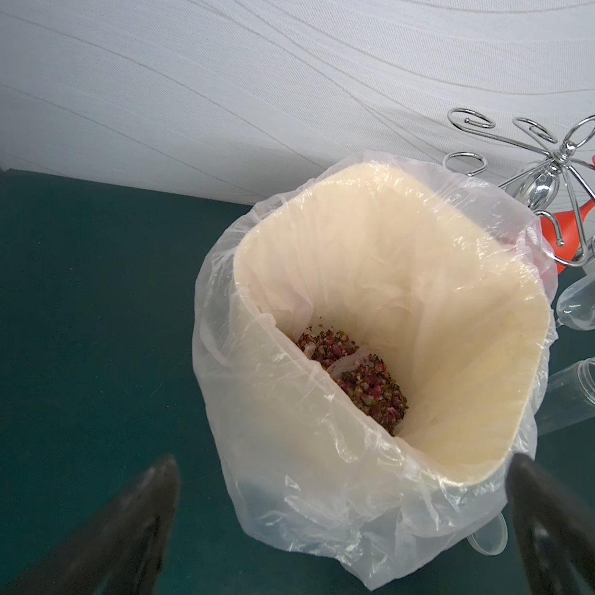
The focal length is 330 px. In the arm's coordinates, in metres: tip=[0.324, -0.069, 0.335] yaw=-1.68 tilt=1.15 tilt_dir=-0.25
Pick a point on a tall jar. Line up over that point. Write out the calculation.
Tall jar: pixel (586, 396)
Going straight down, the gripper lands at: (287, 513)
Error right in the picture: about 0.332 m
Error up in the picture: about 0.116 m
Picture right, in the arm's axes = (cos(yaw), sin(yaw)) = (cos(-1.68), sin(-1.68)) = (-0.109, -0.994)
Picture up, in the arm's axes = (-sin(yaw), cos(yaw)) = (0.994, -0.109)
Move = error right * picture right + error up * picture up = 0.332 * (-0.109, -0.994) + 0.116 * (0.994, -0.109) = (0.079, -0.343) m
Target = tip + move = (0.324, -0.069) + (0.079, -0.343) = (0.403, -0.412) m
Length of the move = sqrt(0.079^2 + (-0.343)^2) = 0.352 m
Lined up to begin with (within 0.02 m)? 0.352 >= 0.02, so no
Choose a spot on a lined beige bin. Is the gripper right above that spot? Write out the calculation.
Lined beige bin: pixel (463, 288)
Going straight down, the gripper lands at: (287, 513)
Error right in the picture: about 0.142 m
Error up in the picture: about 0.163 m
Picture right, in the arm's axes = (cos(yaw), sin(yaw)) = (cos(-1.68), sin(-1.68)) = (-0.109, -0.994)
Picture up, in the arm's axes = (-sin(yaw), cos(yaw)) = (0.994, -0.109)
Move = error right * picture right + error up * picture up = 0.142 * (-0.109, -0.994) + 0.163 * (0.994, -0.109) = (0.147, -0.159) m
Target = tip + move = (0.324, -0.069) + (0.147, -0.159) = (0.471, -0.228) m
Length of the move = sqrt(0.147^2 + (-0.159)^2) = 0.217 m
Lined up (within 0.02 m)? 0.217 >= 0.02, so no
